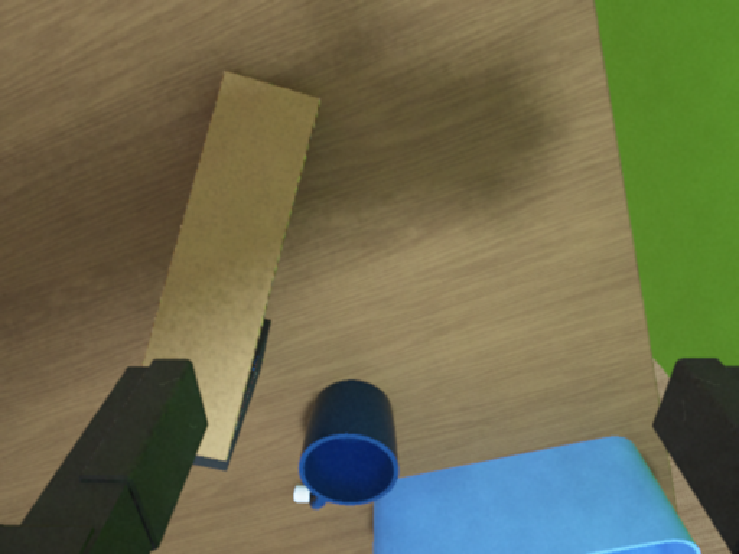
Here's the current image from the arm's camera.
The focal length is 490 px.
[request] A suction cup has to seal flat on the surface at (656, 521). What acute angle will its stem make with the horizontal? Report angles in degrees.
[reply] 0 degrees.
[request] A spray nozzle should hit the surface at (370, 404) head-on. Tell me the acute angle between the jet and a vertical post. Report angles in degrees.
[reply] 86 degrees.
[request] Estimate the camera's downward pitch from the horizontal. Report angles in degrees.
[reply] 63 degrees.
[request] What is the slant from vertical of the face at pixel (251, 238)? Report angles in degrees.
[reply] 59 degrees.
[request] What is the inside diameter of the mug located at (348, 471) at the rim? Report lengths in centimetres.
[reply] 6.7 centimeters.
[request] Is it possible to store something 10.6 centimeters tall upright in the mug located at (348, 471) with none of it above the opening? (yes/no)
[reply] No.
